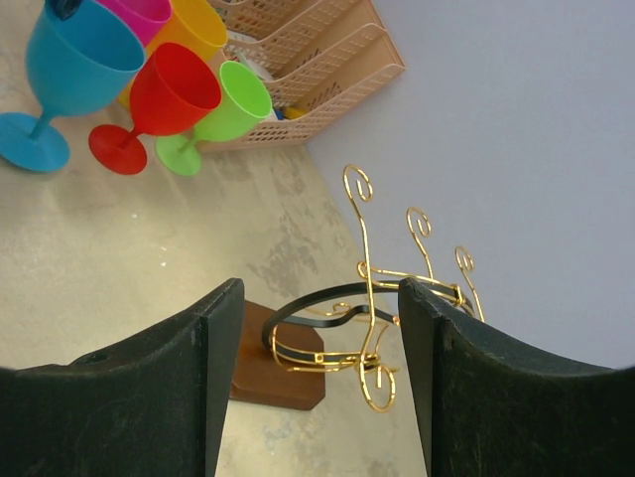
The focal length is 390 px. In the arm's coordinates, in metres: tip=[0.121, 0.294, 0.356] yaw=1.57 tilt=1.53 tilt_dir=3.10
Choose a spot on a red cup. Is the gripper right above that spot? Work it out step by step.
Red cup: at (164, 113)
Where the gripper would land: (35, 418)
Offset right in the image ≈ -0.023 m (as if seen from straight overhead; perspective puts the point's pixel right of the landing spot)
Offset up in the image ≈ 0.283 m
Image right, in the arm's axes = (cos(yaw), sin(yaw)) = (cos(1.57), sin(1.57)) = (0.001, 1.000)
Image up, in the arm's axes = (-sin(yaw), cos(yaw)) = (-1.000, 0.001)
Move = offset right * image right + offset up * image up = -0.023 * (0.001, 1.000) + 0.283 * (-1.000, 0.001) = (-0.283, -0.023) m
Goal = tip + move = (0.121, 0.294) + (-0.283, -0.023) = (-0.162, 0.271) m
Distance to move = sqrt((-0.283)^2 + (-0.023)^2) = 0.284 m
Lined up (within 0.02 m)? 0.284 >= 0.02, so no
